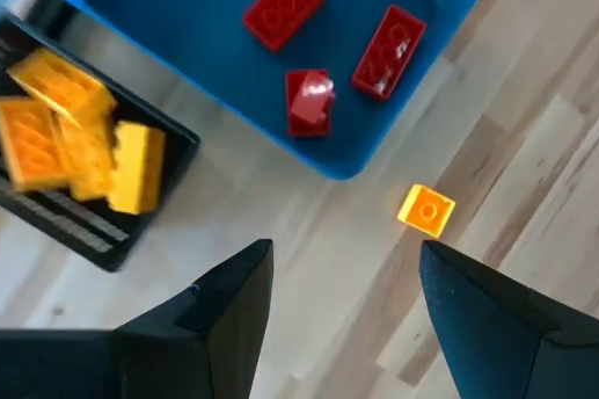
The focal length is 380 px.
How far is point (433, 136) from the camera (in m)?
0.319
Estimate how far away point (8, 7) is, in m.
0.281
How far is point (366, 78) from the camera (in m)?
0.298
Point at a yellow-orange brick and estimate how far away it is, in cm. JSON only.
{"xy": [426, 209], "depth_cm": 30.4}
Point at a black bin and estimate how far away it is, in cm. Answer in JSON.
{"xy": [119, 242], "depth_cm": 28.3}
